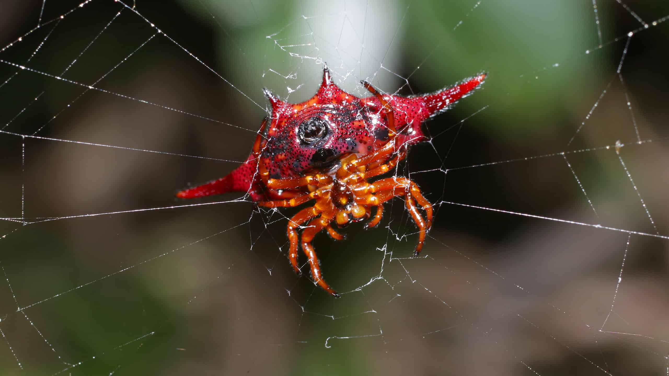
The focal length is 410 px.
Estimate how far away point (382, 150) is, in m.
0.02
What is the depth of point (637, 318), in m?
0.03
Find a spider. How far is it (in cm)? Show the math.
Position in the image: (337, 161)
Edges: (177, 196), (484, 78)
Apparent span = √((484 − 177)² + (196 − 78)²) = 329 px
True span ≈ 1.7 cm
Depth = focal length × true span / apparent span = 410 × 1.7 / 329 = 2.1 cm
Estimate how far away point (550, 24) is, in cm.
2.2
